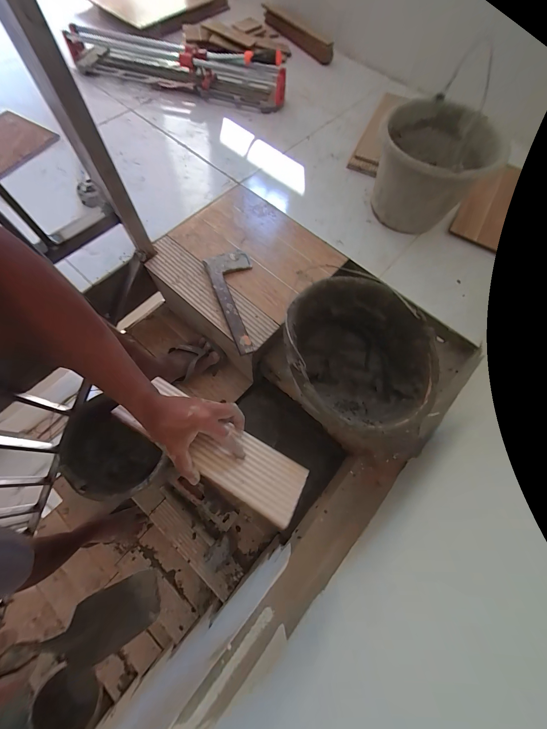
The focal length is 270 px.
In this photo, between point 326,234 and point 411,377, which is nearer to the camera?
point 411,377

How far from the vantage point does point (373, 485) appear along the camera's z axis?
583mm

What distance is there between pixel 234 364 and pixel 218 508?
46.2cm

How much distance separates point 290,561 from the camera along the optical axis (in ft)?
1.825

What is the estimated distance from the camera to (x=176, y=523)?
0.846 metres

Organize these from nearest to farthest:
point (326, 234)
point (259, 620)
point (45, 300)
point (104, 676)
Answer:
point (45, 300), point (259, 620), point (326, 234), point (104, 676)

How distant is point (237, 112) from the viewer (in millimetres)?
952

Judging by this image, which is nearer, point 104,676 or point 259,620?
point 259,620

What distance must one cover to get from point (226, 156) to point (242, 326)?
0.637m

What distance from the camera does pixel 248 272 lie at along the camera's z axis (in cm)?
68.6

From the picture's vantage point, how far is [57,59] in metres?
0.358

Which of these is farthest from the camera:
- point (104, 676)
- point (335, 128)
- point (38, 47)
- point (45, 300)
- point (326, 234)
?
point (104, 676)

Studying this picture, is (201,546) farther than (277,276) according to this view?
Yes

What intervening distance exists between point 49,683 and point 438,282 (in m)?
2.532

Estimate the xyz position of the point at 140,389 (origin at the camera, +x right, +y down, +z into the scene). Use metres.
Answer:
(-0.177, 0.033, 0.359)

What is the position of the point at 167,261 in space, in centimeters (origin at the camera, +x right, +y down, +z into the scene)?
(-27.1, -26.3, 68.9)

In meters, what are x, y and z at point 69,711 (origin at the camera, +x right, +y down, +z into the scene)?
(-0.971, 1.653, 1.286)

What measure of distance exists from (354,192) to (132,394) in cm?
82.3

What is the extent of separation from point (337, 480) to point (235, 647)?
371mm

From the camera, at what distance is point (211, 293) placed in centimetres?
65.5

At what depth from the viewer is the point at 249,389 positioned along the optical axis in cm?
79.7

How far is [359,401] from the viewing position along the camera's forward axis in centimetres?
52.7

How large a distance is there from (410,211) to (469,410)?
0.520 metres
